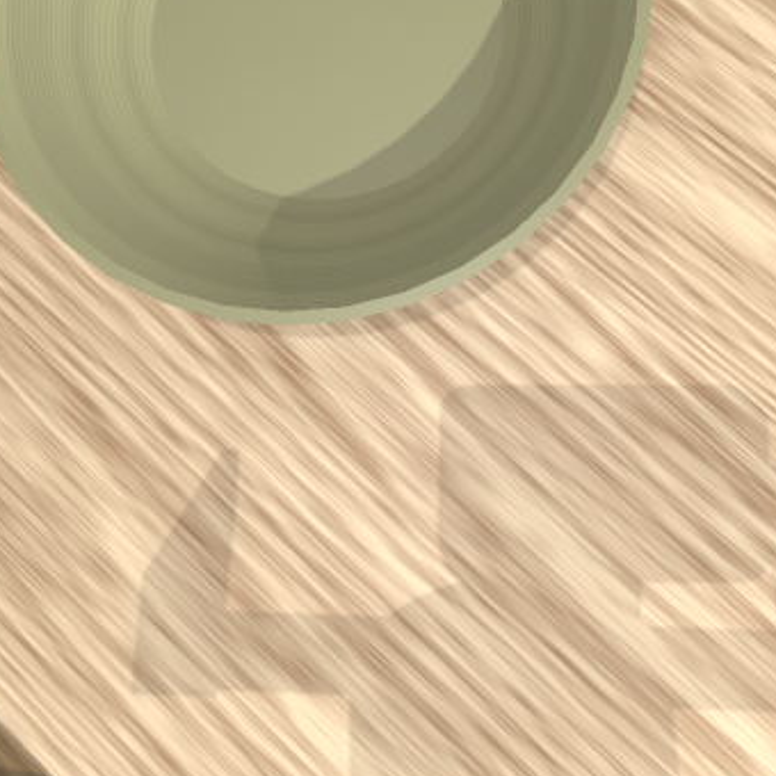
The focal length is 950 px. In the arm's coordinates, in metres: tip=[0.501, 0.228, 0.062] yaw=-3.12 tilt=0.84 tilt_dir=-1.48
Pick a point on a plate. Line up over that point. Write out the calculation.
Plate: pixel (306, 39)
Spot straight below the gripper: (493, 495)
Offset right in the picture ≈ -0.049 m
Offset up in the picture ≈ 0.107 m
Picture right, in the arm's axes = (cos(yaw), sin(yaw)) = (cos(-3.12), sin(-3.12)) = (-1.000, -0.022)
Picture up, in the arm's axes = (-sin(yaw), cos(yaw)) = (0.022, -1.000)
Move = offset right * picture right + offset up * picture up = -0.049 * (-1.000, -0.022) + 0.107 * (0.022, -1.000) = (0.051, -0.106) m
New position = tip + move = (0.501, 0.228) + (0.051, -0.106) = (0.552, 0.122) m
Length of the move = sqrt(0.051^2 + (-0.106)^2) = 0.118 m
Lined up already (within 0.02 m)? 0.118 >= 0.02, so no
